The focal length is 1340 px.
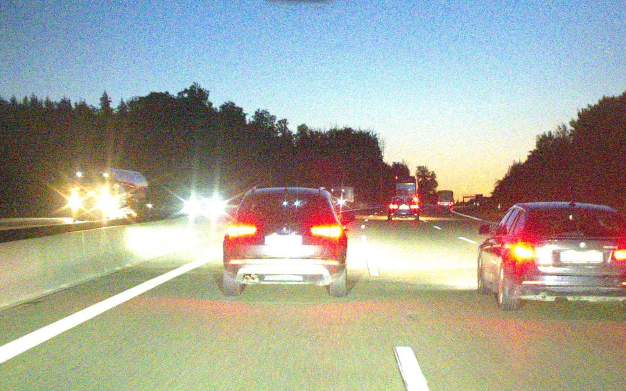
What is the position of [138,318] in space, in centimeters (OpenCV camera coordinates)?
(-205, 144, 1582)

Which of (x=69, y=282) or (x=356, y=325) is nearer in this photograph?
(x=356, y=325)

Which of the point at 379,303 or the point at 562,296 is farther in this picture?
the point at 379,303

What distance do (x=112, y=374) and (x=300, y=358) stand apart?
1.97 m

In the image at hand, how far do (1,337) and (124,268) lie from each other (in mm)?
11260

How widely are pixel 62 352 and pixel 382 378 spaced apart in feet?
10.6

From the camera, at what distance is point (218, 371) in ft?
37.1

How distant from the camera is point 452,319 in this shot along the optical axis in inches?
638

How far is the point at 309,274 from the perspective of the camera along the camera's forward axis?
54.5ft

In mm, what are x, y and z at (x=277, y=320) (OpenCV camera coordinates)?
(-417, 1460, 15696)

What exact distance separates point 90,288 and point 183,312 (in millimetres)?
4377

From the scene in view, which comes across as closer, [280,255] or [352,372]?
[352,372]

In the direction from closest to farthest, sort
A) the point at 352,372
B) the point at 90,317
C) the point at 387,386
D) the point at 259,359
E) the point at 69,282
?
the point at 387,386 → the point at 352,372 → the point at 259,359 → the point at 90,317 → the point at 69,282

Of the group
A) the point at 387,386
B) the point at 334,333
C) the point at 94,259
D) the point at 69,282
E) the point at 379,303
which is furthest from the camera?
the point at 94,259

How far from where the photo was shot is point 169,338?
13804mm

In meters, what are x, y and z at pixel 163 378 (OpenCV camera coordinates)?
(-1.21, 1.48, 10.87)

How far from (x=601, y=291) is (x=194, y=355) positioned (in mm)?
4951

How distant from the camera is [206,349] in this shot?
42.0 feet

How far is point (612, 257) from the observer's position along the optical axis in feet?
48.9

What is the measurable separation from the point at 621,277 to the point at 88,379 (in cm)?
668

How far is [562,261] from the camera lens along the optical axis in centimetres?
1497

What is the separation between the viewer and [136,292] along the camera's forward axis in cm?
1966

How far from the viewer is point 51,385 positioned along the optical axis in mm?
10465
